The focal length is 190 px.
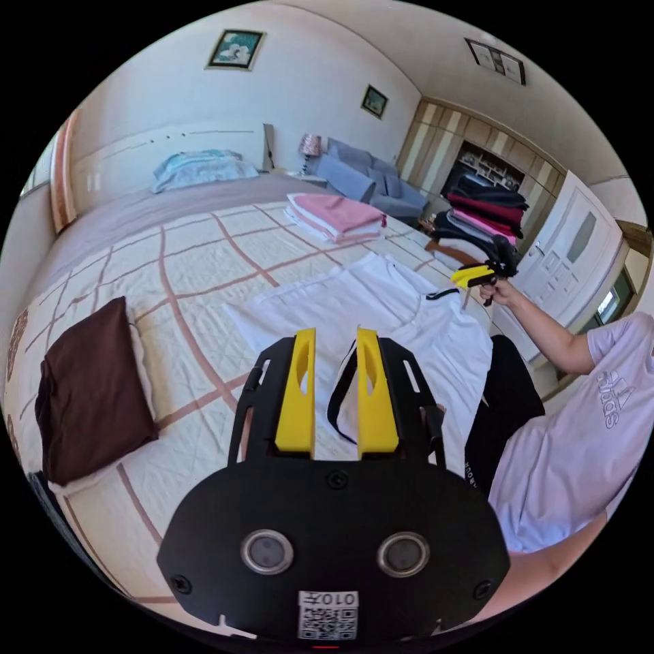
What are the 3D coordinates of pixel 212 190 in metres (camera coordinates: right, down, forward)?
(-0.716, -0.869, 0.837)

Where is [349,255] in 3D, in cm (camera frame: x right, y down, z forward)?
(5.9, -23.7, 55.7)

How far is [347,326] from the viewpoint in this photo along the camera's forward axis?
1.178ft

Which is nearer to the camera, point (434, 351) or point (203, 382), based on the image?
point (203, 382)

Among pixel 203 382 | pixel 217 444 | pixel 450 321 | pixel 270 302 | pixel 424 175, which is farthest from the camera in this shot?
pixel 424 175

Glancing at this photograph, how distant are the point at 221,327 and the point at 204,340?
3.8 cm

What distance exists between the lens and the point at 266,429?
0.065 meters

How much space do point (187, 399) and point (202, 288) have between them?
0.232 m

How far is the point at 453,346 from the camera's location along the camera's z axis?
0.403 metres

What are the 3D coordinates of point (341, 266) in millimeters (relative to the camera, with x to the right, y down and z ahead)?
(32, -180, 499)

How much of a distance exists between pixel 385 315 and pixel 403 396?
346 mm

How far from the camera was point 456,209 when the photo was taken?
0.613 meters

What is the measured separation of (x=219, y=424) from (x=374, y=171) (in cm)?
345.8

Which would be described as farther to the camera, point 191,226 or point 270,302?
point 191,226

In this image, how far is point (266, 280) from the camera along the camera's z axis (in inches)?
15.52

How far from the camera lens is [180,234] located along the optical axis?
45.1cm

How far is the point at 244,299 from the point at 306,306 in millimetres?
123

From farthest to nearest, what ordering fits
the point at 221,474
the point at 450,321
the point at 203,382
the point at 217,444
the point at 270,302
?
1. the point at 450,321
2. the point at 270,302
3. the point at 203,382
4. the point at 217,444
5. the point at 221,474

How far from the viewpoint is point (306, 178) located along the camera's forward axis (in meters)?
1.751

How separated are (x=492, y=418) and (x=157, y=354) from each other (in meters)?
0.840

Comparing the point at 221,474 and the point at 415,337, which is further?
the point at 415,337

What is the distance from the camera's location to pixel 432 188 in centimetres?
281.2

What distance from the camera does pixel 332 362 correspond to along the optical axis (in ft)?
0.991
